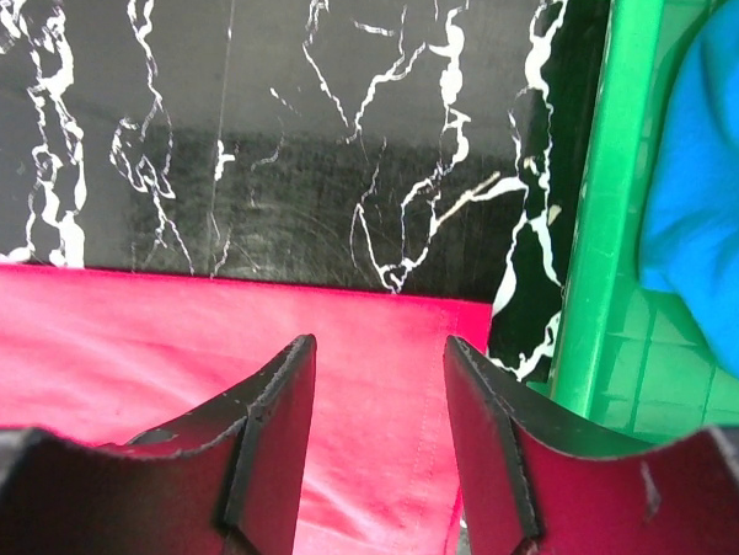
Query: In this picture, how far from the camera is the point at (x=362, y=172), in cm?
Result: around 20 cm
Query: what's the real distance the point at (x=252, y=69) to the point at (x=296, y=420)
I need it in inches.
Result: around 6 in
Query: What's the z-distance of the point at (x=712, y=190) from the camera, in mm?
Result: around 162 mm
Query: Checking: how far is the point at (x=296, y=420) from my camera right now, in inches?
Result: around 5 in
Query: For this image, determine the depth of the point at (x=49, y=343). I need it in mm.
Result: around 227 mm
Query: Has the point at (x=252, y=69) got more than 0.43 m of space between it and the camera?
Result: no
